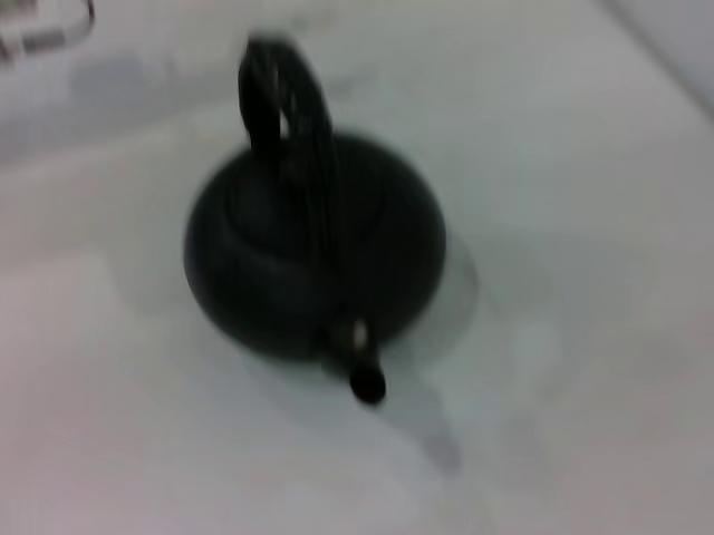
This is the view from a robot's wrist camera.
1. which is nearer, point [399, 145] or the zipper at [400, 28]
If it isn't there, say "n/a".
n/a
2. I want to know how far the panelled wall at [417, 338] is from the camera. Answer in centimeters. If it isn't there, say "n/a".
n/a
